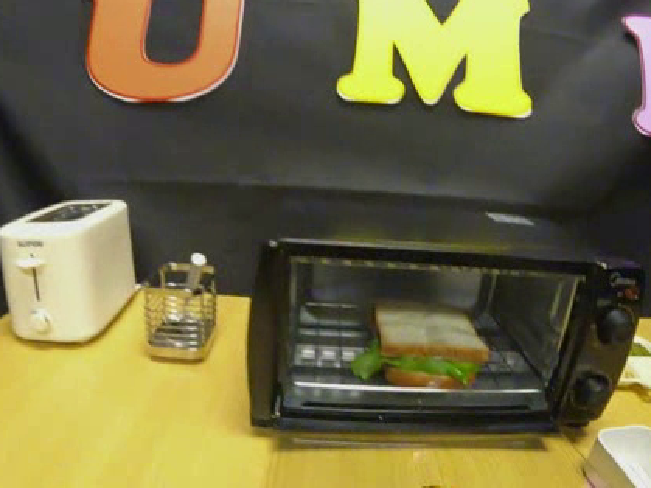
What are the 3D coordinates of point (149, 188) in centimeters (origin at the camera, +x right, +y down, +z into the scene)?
(-28.4, -10.6, 76.9)

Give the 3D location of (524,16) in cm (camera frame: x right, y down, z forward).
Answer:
(35.2, -47.1, 75.4)

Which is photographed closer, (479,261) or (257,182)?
(479,261)

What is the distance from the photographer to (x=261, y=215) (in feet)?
2.591

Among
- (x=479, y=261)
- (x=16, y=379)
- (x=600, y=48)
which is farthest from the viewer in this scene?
(x=600, y=48)

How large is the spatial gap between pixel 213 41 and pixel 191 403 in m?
0.633

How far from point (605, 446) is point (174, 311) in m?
0.461

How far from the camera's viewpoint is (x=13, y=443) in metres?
0.323

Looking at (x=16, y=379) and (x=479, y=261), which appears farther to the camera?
(x=16, y=379)

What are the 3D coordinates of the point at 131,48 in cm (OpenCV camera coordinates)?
(-31.8, -37.4, 72.3)

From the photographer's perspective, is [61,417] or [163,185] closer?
[61,417]

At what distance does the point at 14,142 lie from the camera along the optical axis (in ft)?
2.376

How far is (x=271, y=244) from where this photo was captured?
35.4 centimetres

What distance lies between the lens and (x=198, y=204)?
780mm

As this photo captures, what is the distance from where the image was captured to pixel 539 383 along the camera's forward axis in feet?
1.349

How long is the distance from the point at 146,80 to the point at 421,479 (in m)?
0.748

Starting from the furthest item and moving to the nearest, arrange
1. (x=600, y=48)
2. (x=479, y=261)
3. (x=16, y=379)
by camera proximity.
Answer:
(x=600, y=48)
(x=16, y=379)
(x=479, y=261)

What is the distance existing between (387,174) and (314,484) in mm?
575

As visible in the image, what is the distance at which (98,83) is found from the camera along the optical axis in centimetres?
72.7

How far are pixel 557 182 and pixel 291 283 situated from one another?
1.997 feet

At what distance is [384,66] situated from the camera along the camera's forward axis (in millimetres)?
767

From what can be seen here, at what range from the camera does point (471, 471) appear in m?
0.352

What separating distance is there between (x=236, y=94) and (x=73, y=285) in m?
0.436
